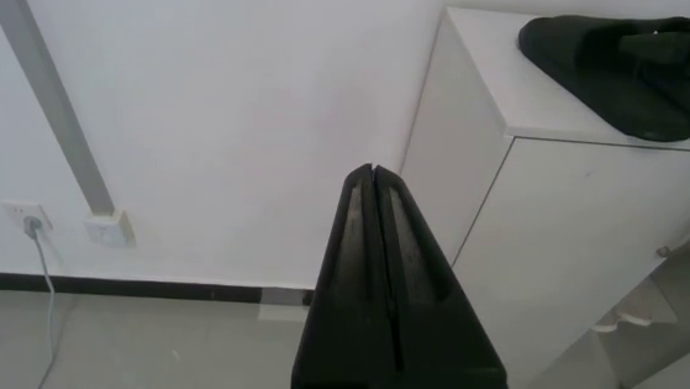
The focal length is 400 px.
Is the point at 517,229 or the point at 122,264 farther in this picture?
the point at 122,264

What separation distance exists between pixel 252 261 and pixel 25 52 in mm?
622

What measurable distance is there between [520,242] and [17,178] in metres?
0.961

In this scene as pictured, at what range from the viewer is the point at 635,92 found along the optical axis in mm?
418

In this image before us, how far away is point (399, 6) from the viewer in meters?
0.604

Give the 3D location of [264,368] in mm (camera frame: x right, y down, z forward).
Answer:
(-209, 451, 1043)

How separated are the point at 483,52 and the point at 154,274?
0.970m

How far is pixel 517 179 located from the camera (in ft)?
1.333

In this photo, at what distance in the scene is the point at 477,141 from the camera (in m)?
0.444

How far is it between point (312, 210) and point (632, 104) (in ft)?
2.059

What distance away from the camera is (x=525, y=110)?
1.285 feet

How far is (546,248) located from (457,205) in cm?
12.0

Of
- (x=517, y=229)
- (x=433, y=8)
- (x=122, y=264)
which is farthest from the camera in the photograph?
(x=122, y=264)

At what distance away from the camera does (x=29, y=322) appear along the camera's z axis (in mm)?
1053

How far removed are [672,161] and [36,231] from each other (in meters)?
1.183

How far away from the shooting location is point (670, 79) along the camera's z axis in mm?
435

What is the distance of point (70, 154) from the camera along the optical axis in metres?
0.759

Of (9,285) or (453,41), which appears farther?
(9,285)

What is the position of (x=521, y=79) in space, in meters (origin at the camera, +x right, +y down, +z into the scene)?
(0.192, -0.125, 0.442)

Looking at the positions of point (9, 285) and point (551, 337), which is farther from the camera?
point (9, 285)

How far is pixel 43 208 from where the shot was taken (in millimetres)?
892

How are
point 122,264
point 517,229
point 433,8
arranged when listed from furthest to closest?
1. point 122,264
2. point 433,8
3. point 517,229

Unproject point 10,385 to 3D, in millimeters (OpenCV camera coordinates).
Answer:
(-806, 462, 958)
